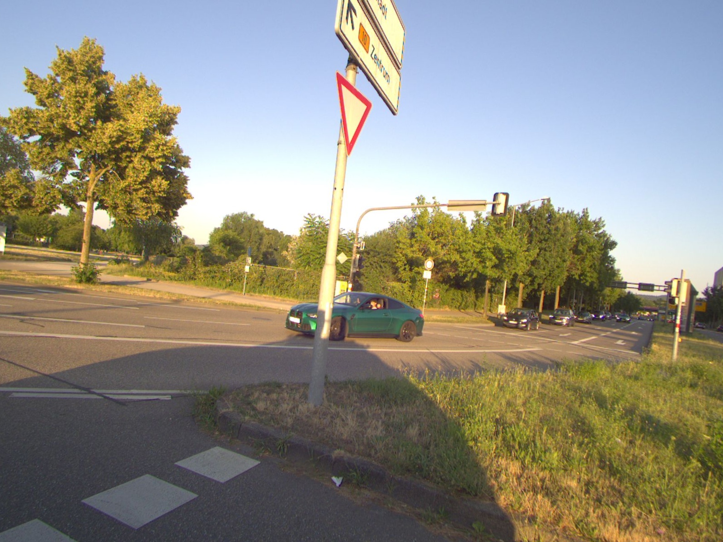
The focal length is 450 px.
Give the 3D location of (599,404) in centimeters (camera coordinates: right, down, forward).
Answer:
(338, 184, 646)

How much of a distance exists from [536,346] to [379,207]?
9268mm

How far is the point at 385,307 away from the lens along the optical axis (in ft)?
46.9

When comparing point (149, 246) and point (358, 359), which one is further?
point (149, 246)

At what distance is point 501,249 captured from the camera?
3350 centimetres

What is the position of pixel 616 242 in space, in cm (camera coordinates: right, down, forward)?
(3092, -325, 5577)

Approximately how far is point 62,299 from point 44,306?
270cm

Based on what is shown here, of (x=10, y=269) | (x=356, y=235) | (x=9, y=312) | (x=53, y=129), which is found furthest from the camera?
(x=356, y=235)

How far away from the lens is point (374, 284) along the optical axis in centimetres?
3307

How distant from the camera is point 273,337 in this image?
1150 centimetres

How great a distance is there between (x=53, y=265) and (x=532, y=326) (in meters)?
32.7

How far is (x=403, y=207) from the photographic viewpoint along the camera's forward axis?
21235mm

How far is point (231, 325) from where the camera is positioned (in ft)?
42.7

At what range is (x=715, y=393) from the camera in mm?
9295

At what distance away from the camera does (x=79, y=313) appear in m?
11.2

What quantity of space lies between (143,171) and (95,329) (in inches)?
439

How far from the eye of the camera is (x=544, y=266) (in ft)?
134

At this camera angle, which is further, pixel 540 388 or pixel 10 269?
pixel 10 269

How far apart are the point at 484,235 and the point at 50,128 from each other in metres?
27.4

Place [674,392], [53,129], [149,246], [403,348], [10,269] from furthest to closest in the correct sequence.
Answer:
1. [149,246]
2. [10,269]
3. [53,129]
4. [403,348]
5. [674,392]

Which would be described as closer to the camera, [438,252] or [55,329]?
[55,329]

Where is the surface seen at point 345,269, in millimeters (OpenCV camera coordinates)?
(-1125, -99, 31607)

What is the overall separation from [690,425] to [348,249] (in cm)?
2735
